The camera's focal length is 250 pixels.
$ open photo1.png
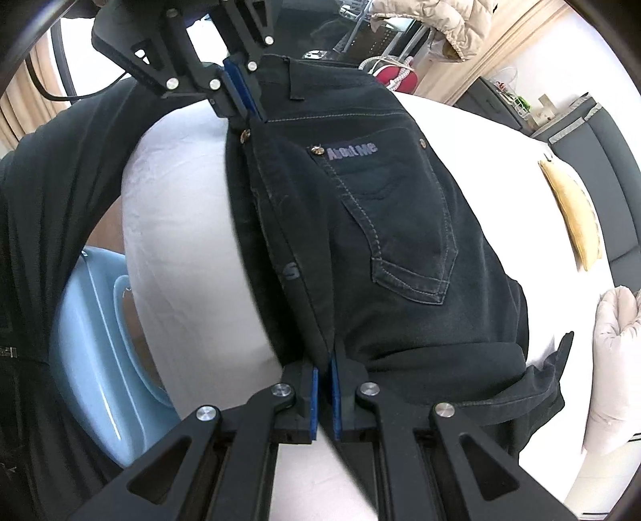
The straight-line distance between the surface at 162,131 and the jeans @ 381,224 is 17.9 cm.
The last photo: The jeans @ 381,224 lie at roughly 14.9 cm from the camera.
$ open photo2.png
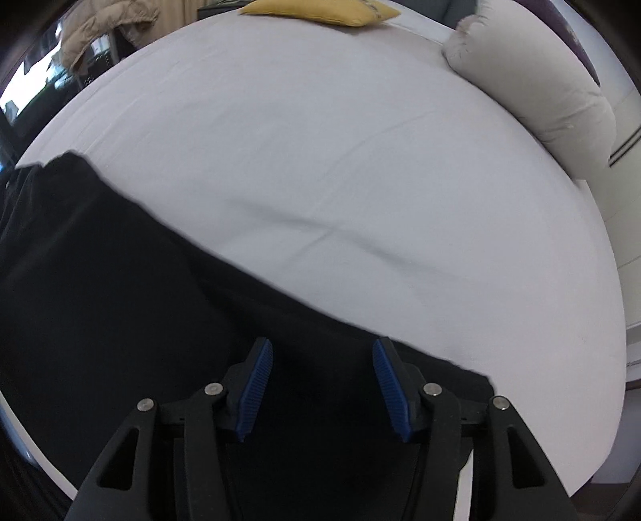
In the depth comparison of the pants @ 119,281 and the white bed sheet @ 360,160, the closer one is the pants.
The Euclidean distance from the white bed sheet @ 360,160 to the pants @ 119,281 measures 22.8 cm.
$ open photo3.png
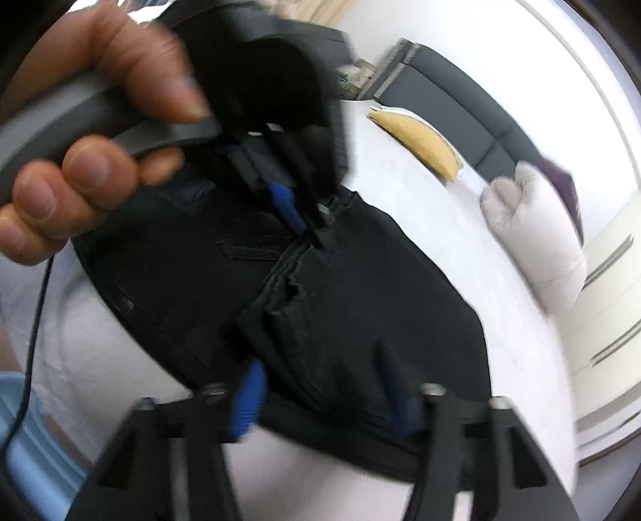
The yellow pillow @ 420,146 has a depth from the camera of 74.2 cm.
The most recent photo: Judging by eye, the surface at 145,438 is 4.4 cm from the camera.
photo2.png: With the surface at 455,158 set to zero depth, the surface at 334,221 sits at -7.0 cm.
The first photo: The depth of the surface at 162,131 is 13.4 cm.
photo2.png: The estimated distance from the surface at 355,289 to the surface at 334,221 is 5.5 cm.
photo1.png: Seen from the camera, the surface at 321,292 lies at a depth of 11.4 cm.
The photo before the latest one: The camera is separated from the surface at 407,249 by 19.4 cm.
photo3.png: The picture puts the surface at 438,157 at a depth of 75.2 cm.
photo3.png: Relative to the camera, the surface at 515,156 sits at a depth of 137.3 cm.
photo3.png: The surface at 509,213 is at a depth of 79.2 cm.
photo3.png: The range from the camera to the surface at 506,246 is 80.5 cm.
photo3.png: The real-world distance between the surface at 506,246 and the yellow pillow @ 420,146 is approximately 54.0 cm.
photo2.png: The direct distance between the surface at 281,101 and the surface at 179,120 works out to 11.8 cm.
